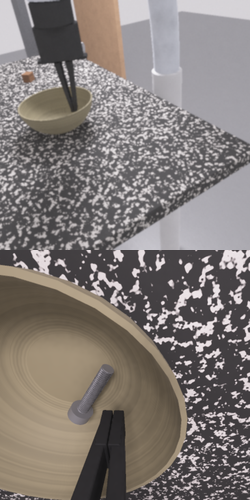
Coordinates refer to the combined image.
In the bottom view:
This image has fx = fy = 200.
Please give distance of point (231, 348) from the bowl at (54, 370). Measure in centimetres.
Roughly 13.8 cm in a straight line.
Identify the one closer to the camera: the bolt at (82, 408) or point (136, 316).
Point (136, 316), by the look of it.
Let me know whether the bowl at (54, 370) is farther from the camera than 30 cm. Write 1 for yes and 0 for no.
0
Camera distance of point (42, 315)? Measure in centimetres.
13.1 cm.
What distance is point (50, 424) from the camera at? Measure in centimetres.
18.2 cm from the camera.
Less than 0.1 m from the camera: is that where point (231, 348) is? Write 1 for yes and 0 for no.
0
